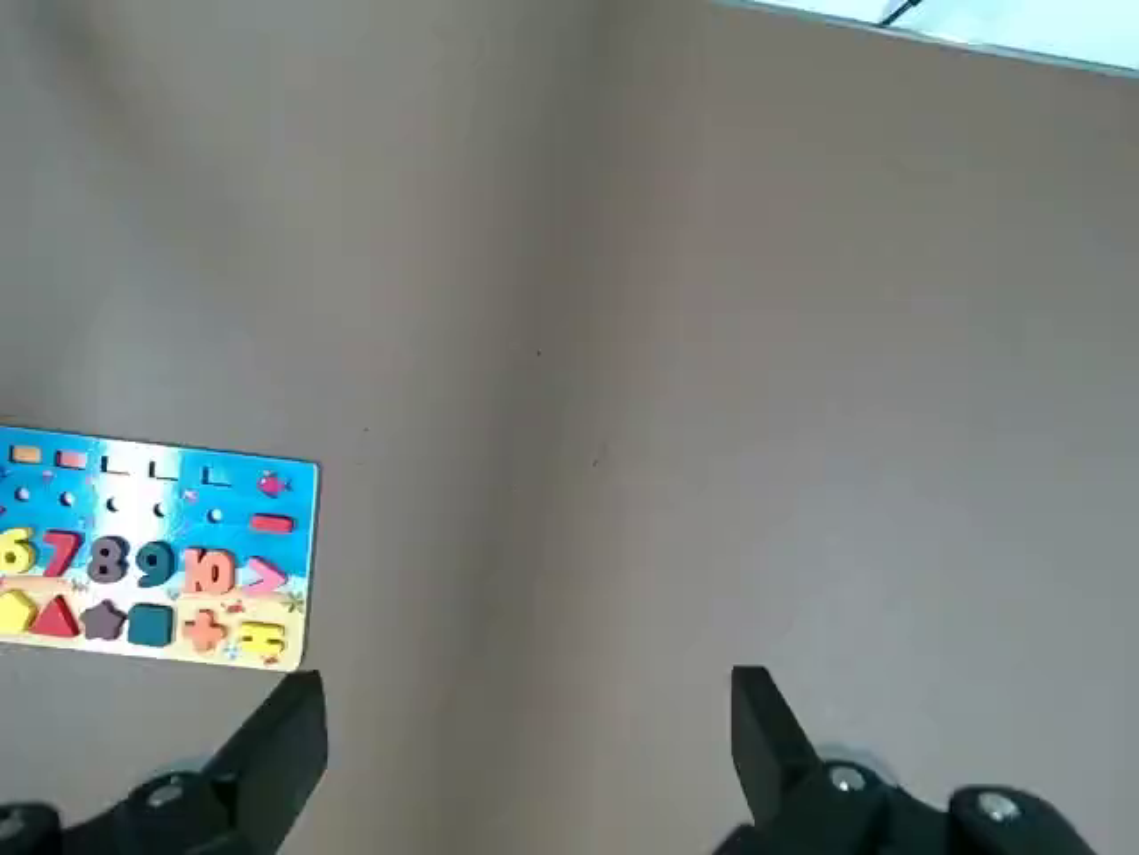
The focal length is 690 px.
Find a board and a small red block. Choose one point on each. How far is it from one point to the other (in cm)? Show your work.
Board: at (152, 551), depth ≈ 56.4 cm
Small red block: at (57, 622), depth ≈ 57.0 cm
Gap across the image ≈ 10.2 cm
Depth gap = 57.0 - 56.4 = 0.6 cm
Distance = √(gap across the image² + depth gap²) = √(10.2² + 0.6²) = 10.2 cm
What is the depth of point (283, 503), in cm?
56.7
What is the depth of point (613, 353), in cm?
57.1
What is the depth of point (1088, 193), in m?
0.571
